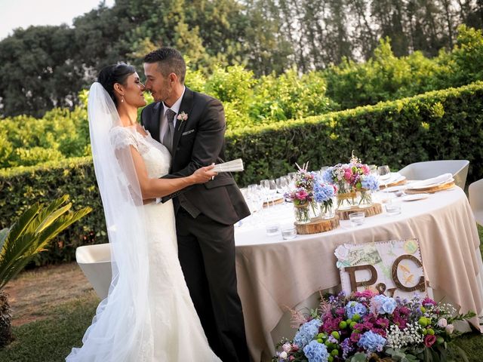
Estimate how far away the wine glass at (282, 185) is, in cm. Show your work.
Endpoints: (282, 176), (282, 193)
True span ≈ 16.3 cm
Apparent span = 193 − 176 = 17 px
Focal length ≈ 560 px
Depth = focal length × true span ÷ apparent span = 560 × 16.3 ÷ 17 = 536.9 cm
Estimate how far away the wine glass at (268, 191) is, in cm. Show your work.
Endpoints: (265, 179), (269, 206)
True span ≈ 24.1 cm
Apparent span = √((269 − 265)² + (206 − 179)²) = 27 px
Depth = focal length × true span ÷ apparent span = 560 × 24.1 ÷ 27 = 499.9 cm
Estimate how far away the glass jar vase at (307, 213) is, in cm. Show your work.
Endpoints: (294, 212), (320, 212)
True span ≈ 18.4 cm
Apparent span = 320 − 294 = 26 px
Depth = focal length × true span ÷ apparent span = 560 × 18.4 ÷ 26 = 396.3 cm
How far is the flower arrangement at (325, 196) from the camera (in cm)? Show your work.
Endpoints: (326, 181), (323, 217)
True span ≈ 24.8 cm
Apparent span = √((326 − 323)² + (217 − 181)²) = 36 px
Depth = focal length × true span ÷ apparent span = 560 × 24.8 ÷ 36 = 385.8 cm
